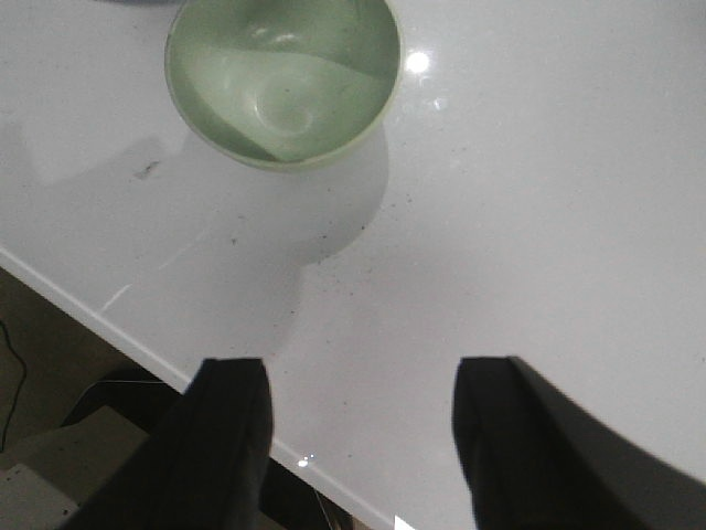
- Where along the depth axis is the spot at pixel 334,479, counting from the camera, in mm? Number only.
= 314
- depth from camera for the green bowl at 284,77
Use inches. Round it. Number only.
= 14
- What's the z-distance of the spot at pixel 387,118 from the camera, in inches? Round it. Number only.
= 14
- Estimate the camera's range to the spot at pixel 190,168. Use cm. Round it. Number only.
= 36
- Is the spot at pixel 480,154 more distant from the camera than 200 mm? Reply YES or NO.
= YES
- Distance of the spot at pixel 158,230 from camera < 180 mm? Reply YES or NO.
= NO
